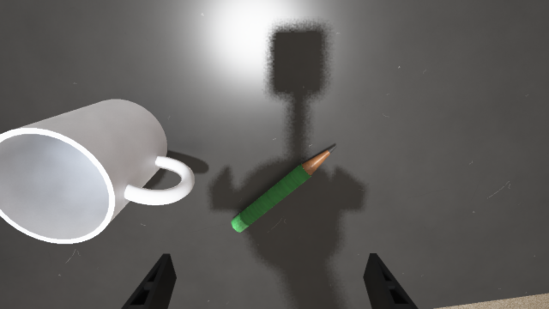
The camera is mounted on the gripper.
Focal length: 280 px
How far into the scene is the mug near (70, 183), counting from the camera? -> 22.3 cm
The spot at (132, 196) vs the spot at (545, 172): is the first one nearer the camera? True or false? -> true
Work out how far the marker near (279, 191) is from the camera's viewpoint. -> 25.5 cm
